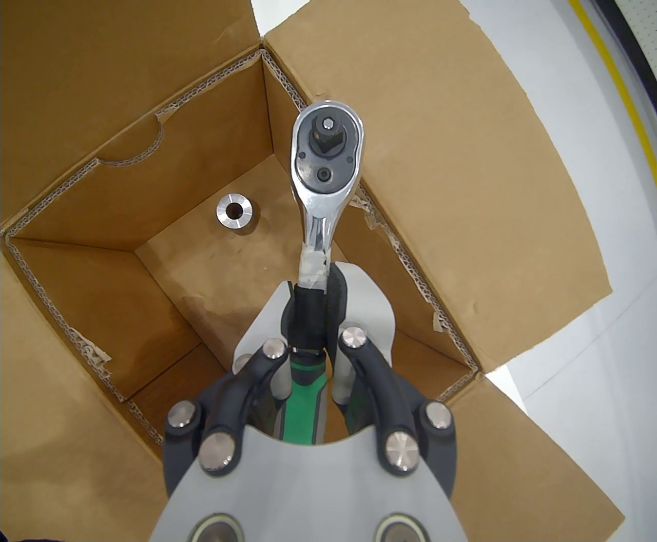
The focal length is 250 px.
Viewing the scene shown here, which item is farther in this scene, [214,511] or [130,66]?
[130,66]

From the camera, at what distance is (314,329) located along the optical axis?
115 mm

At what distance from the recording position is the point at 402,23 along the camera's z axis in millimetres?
153

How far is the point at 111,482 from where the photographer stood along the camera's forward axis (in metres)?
0.152

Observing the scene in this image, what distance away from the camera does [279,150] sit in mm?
286

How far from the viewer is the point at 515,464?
16.4 cm

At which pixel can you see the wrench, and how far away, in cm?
(325,169), 10.2 cm

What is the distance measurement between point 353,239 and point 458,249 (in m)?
0.106

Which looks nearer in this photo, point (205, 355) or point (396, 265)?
point (396, 265)

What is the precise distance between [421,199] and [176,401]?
254 mm

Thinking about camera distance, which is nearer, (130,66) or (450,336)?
(130,66)

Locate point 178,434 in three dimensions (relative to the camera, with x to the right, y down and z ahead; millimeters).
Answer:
(-38, 43, 65)

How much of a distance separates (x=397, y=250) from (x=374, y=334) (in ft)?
0.368

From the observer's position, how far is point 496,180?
164 millimetres

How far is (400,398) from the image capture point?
0.068 m

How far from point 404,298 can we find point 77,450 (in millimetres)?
268

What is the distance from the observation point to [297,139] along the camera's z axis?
106mm

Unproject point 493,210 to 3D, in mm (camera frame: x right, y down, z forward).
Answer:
(119, -44, 168)
